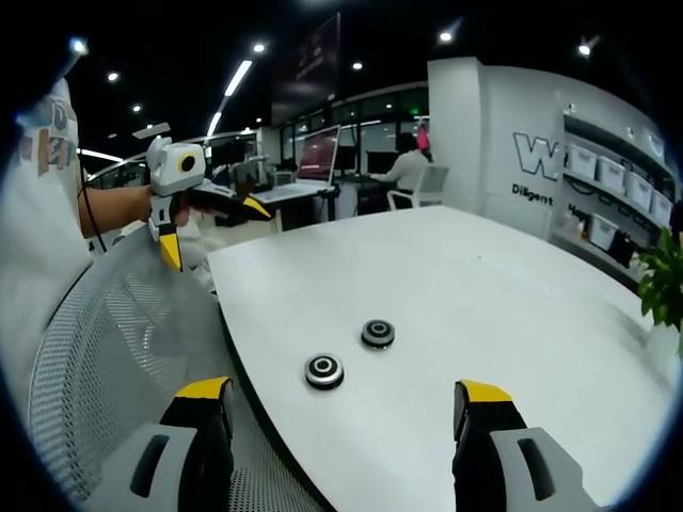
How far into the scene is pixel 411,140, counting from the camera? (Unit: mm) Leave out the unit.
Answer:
1857
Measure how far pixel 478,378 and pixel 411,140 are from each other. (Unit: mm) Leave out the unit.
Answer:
2202
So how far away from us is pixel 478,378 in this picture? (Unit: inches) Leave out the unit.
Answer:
8.7
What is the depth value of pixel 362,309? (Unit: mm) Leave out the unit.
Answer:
347
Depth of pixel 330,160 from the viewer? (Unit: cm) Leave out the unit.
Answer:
72.4
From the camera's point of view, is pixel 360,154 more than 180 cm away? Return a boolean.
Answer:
true
